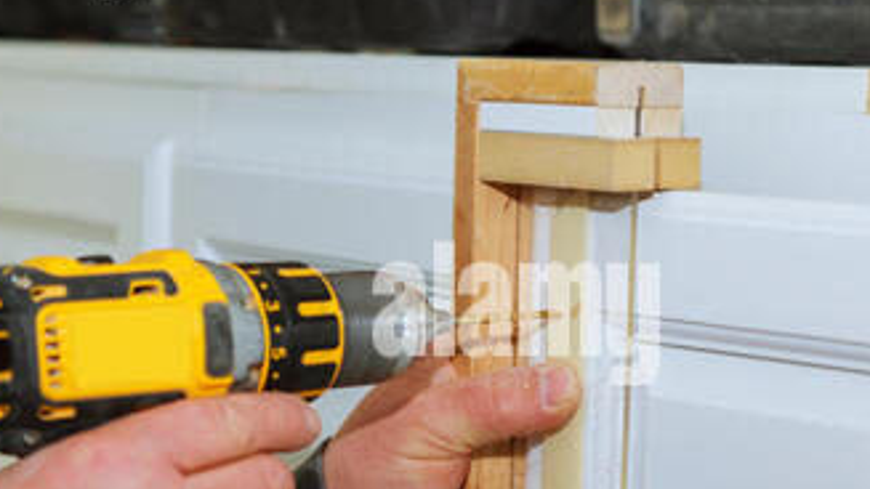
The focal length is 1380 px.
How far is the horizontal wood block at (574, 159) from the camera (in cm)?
71.3
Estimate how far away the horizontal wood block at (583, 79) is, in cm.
71.0
